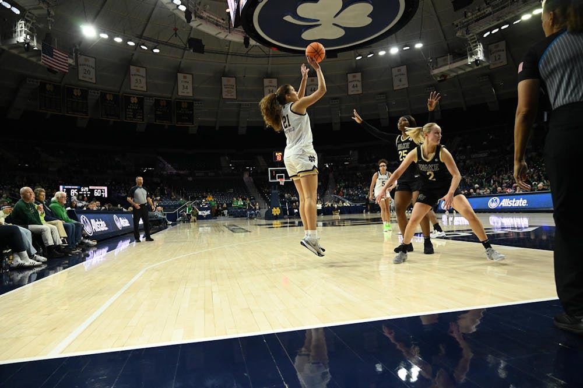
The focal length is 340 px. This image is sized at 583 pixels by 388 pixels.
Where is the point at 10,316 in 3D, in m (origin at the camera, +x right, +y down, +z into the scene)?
(-1.95, 0.85, 2.35)

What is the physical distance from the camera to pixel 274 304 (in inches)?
92.9

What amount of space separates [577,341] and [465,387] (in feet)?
2.40

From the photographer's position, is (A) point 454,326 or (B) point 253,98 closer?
(A) point 454,326

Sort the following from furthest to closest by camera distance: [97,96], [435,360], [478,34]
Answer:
[97,96] > [478,34] > [435,360]

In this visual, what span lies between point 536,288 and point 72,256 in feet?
22.1

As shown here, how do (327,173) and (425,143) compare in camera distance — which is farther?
(327,173)

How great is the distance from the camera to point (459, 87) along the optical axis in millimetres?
25516

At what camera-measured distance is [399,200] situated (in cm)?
520

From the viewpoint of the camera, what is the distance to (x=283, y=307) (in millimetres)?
2268

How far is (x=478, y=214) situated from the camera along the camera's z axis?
16.0 meters

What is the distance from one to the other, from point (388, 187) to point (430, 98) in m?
1.43

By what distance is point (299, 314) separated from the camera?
2.09 meters

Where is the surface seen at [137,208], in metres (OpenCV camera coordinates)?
(-3.86, 0.36, 8.44)

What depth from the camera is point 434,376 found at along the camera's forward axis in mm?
1218

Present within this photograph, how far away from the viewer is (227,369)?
1.35m

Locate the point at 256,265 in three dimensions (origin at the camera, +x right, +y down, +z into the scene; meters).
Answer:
(-0.43, 0.90, 4.20)

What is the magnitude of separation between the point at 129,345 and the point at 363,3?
27.6 feet

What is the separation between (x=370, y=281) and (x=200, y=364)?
185cm

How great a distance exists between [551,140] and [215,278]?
9.73ft

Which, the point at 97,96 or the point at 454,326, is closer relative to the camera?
the point at 454,326

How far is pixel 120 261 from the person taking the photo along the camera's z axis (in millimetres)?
5082

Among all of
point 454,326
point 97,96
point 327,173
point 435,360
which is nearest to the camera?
point 435,360
